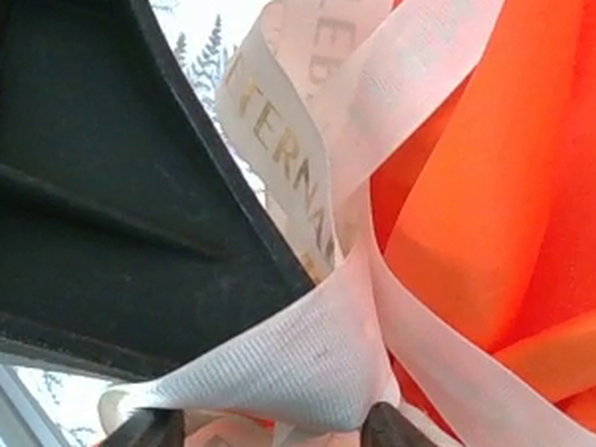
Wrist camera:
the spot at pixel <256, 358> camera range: 4.9 inches
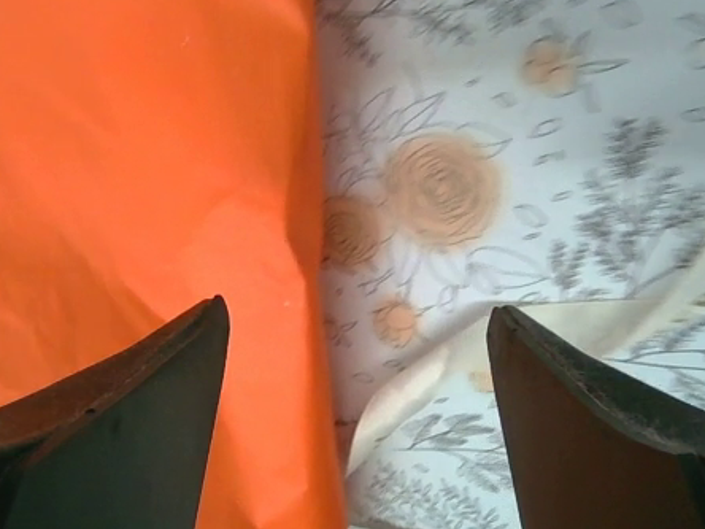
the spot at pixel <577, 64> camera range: 6.8 inches
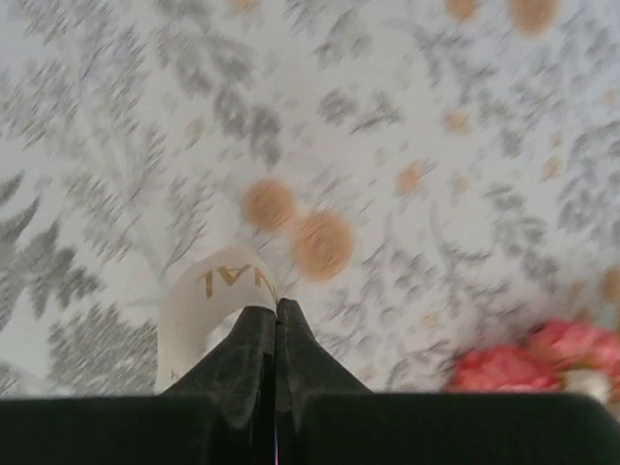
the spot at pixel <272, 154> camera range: 11.0 inches
